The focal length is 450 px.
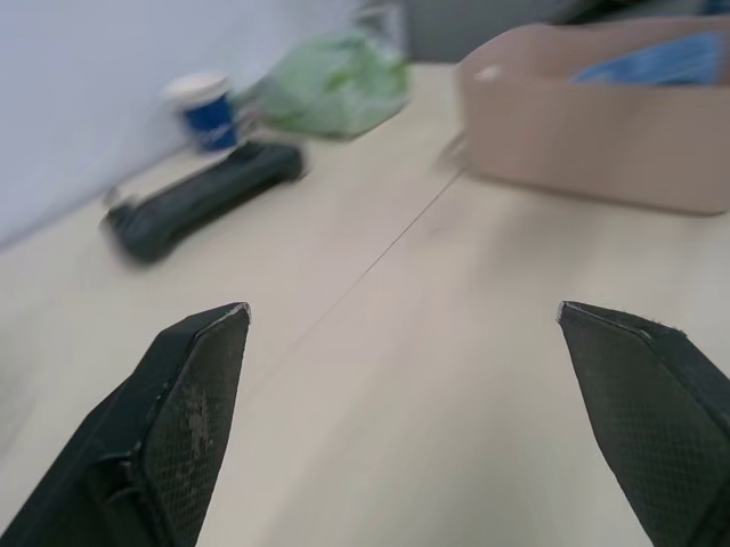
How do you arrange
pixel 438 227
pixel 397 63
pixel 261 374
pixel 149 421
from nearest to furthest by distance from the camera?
pixel 149 421 → pixel 261 374 → pixel 438 227 → pixel 397 63

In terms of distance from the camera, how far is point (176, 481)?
6.3 cm

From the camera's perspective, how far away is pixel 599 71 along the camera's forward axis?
1.317ft

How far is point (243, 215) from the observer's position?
1.613ft

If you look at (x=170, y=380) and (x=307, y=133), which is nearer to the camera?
(x=170, y=380)

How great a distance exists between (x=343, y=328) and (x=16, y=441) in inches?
9.39

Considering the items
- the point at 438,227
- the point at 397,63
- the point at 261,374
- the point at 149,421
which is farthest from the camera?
the point at 397,63

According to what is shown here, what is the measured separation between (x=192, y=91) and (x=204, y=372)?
1.866 feet

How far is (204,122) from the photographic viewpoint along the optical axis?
571 millimetres

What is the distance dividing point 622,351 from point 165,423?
73 millimetres

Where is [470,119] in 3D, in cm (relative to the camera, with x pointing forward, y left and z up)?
(39.0, -9.2, 13.2)

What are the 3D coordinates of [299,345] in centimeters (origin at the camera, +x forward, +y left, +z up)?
(32.3, 4.6, -5.3)

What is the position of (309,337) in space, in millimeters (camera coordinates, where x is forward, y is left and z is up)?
(327, 39, -48)

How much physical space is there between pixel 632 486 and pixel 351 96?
21.76 inches

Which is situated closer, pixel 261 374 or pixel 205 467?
pixel 205 467

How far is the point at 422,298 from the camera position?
0.34m

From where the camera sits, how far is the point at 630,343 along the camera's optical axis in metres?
0.07

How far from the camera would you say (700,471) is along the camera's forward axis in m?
0.06

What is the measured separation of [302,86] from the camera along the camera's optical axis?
580 millimetres

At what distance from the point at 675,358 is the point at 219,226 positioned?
0.47 meters

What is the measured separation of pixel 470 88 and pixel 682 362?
350 mm

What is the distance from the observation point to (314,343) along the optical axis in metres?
0.32

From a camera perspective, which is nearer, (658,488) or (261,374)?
(658,488)
